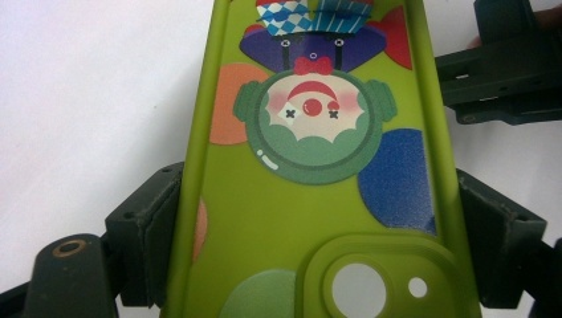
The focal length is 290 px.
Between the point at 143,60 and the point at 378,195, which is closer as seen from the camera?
the point at 378,195

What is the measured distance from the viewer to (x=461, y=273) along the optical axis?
0.063m

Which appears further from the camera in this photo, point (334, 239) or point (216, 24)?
point (216, 24)

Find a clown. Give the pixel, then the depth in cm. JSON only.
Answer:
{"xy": [312, 119], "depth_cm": 7.8}

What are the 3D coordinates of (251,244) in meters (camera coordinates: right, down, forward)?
(-0.007, 0.021, 0.070)

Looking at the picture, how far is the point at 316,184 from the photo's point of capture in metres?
0.073

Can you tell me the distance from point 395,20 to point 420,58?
1.6cm

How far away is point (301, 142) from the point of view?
3.01 inches

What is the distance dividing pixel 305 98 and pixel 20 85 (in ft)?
0.652

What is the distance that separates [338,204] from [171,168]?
0.158 feet

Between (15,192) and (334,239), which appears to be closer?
(334,239)

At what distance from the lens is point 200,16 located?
0.201 meters

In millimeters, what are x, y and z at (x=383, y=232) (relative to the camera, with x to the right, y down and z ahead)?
(25, 18, 69)

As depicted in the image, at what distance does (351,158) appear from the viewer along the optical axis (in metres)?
0.074

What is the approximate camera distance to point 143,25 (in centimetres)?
19.7

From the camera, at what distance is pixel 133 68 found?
0.610ft

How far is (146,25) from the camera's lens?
0.646ft

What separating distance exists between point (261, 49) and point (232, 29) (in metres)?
0.012
